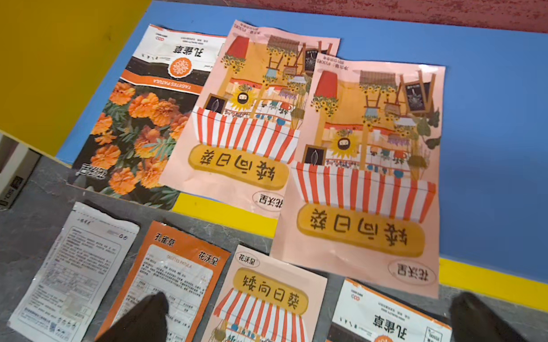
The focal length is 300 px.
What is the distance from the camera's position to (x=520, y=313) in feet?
0.952

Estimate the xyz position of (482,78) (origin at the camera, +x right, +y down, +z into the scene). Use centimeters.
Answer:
(17.7, -7.3, 23.3)

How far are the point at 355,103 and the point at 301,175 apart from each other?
76 millimetres

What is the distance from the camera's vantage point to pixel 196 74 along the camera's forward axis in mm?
302

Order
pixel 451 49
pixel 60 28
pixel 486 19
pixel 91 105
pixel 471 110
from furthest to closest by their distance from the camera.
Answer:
pixel 486 19, pixel 91 105, pixel 60 28, pixel 451 49, pixel 471 110

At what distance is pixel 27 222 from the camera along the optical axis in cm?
46.3

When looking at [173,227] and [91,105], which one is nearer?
[91,105]

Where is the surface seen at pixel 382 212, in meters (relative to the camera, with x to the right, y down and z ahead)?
(0.079, 0.027, 0.213)

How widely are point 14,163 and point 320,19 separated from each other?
1.566ft

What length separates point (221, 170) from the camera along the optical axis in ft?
0.822

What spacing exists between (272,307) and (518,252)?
0.242 meters

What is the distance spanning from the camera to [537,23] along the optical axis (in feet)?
1.218

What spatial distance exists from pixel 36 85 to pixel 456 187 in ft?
1.155

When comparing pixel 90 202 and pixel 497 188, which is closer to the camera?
pixel 497 188

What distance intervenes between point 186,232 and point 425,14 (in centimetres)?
45.9

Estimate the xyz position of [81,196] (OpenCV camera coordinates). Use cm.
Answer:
(-27.0, 3.1, 46.1)

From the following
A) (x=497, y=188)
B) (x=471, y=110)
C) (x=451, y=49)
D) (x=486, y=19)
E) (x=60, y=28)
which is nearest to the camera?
(x=497, y=188)

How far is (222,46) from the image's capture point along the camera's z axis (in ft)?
0.973

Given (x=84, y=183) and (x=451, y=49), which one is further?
(x=84, y=183)

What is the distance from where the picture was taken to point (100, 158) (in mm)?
285

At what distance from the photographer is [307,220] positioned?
0.224 metres

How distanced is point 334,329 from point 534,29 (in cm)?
46.5

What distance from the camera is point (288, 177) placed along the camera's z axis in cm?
24.3
